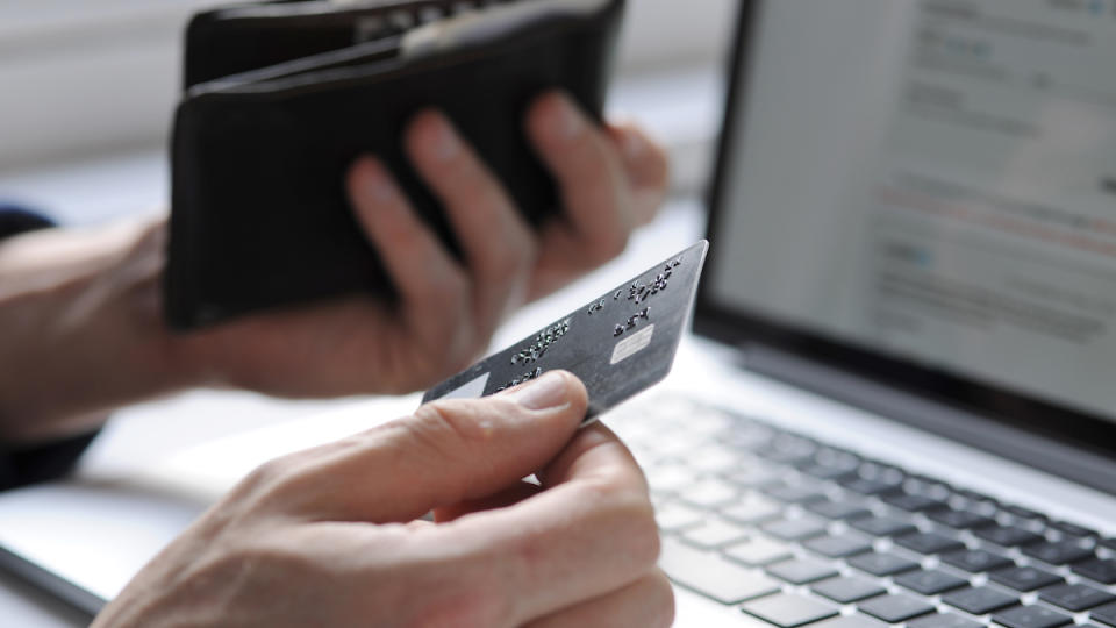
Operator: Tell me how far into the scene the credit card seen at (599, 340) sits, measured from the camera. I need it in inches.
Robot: It's roughly 18.6 inches from the lens.
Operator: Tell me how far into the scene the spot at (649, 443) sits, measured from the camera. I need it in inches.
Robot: It's roughly 24.9 inches from the lens.
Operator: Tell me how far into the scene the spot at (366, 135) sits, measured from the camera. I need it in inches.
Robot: It's roughly 26.2 inches from the lens.
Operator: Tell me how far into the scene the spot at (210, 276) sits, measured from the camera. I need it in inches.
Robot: It's roughly 25.6 inches from the lens.
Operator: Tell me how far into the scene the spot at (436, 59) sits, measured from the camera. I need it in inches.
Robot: It's roughly 25.6 inches from the lens.
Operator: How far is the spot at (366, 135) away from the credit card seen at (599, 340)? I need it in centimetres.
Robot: It's about 22.0 centimetres.
